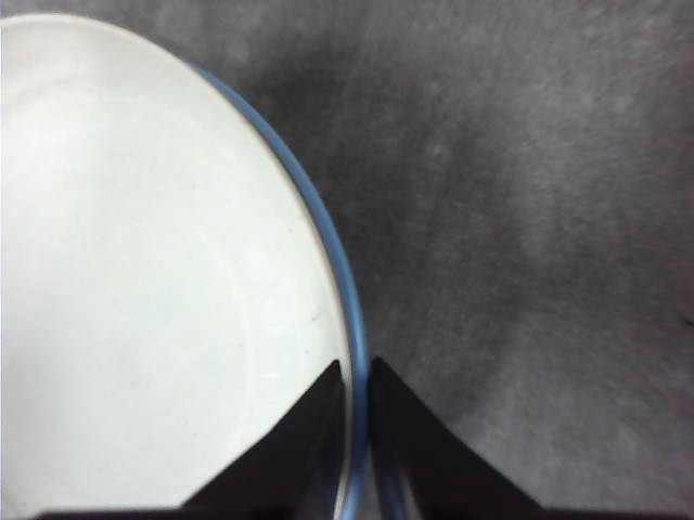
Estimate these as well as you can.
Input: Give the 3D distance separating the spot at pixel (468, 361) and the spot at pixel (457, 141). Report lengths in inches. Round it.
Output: That's roughly 4 in.
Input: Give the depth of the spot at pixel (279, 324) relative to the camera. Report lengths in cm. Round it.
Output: The depth is 15 cm.
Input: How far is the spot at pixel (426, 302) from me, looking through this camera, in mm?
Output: Roughly 193 mm.
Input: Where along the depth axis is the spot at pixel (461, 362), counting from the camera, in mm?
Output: 185 mm or so.
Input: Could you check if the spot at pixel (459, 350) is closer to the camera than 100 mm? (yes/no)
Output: no
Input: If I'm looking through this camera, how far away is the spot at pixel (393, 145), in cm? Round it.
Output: Depth: 21 cm.
